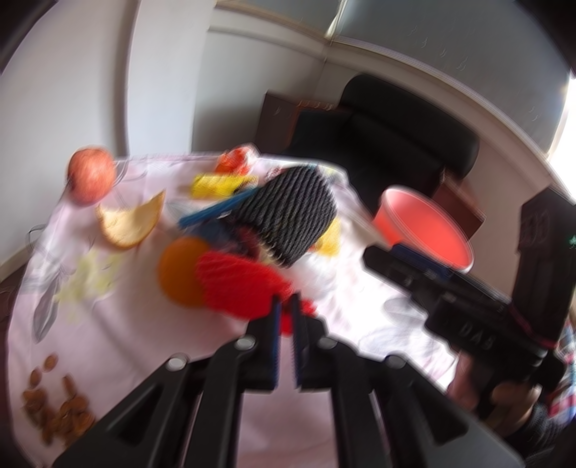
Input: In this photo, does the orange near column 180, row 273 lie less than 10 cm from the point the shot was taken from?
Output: Nope.
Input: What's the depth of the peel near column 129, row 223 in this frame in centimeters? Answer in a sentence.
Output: Relative to the camera, the peel near column 129, row 223 sits at a depth of 21.6 cm.
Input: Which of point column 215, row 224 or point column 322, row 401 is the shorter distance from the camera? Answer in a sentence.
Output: From the camera's viewpoint, the closer of point column 215, row 224 and point column 322, row 401 is point column 322, row 401.
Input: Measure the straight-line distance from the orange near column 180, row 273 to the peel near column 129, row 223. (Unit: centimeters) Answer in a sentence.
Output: distance from the orange near column 180, row 273 to the peel near column 129, row 223 is roughly 11.1 cm
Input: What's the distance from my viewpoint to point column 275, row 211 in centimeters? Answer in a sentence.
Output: Along the camera's viewing axis, point column 275, row 211 is 17.2 cm out.
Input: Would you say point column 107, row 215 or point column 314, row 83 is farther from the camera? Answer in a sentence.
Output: Of the pair point column 107, row 215 and point column 314, row 83, the one farther out is point column 314, row 83.
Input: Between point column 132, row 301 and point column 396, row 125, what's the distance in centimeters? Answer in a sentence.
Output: The segment joining point column 132, row 301 and point column 396, row 125 has a length of 123.1 cm.
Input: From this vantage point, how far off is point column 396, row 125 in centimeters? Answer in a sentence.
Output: Relative to the camera, point column 396, row 125 sits at a depth of 91.9 cm.
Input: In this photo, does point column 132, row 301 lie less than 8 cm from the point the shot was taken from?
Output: Nope.
